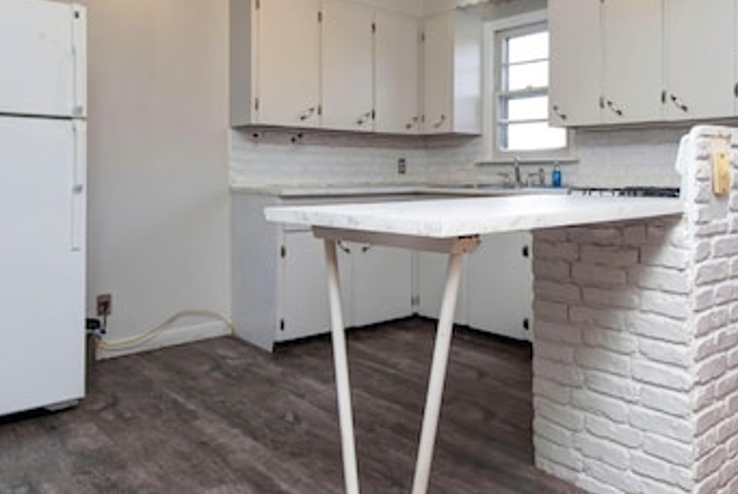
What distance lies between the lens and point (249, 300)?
415 centimetres

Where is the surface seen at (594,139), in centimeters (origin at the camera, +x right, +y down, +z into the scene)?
(140, -66, 381)

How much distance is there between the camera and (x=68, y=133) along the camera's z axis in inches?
117

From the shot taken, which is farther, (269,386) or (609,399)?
(269,386)

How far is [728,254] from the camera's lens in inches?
73.9

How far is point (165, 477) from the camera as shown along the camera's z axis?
245cm

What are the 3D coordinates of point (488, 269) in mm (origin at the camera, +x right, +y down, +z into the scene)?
(739, 135, 3922)

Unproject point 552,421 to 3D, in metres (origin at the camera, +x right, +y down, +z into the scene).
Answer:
(0.63, 0.59, 2.20)

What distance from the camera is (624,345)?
6.36 feet

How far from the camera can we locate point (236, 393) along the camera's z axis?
10.7ft

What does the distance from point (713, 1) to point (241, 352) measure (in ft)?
10.4

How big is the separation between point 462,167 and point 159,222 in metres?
2.08

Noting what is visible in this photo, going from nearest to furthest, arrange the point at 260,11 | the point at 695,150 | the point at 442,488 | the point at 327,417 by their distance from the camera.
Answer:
1. the point at 695,150
2. the point at 442,488
3. the point at 327,417
4. the point at 260,11

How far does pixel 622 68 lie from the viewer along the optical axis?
10.8ft

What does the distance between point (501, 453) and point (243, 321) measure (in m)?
2.21

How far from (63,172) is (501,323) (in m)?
2.35

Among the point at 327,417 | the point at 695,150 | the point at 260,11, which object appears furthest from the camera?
the point at 260,11

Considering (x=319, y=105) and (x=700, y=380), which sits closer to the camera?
(x=700, y=380)

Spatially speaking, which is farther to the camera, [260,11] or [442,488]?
[260,11]

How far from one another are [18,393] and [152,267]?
1.17m

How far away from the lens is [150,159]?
402 cm

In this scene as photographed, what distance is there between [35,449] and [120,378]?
0.83 m

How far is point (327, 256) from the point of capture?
5.32 feet
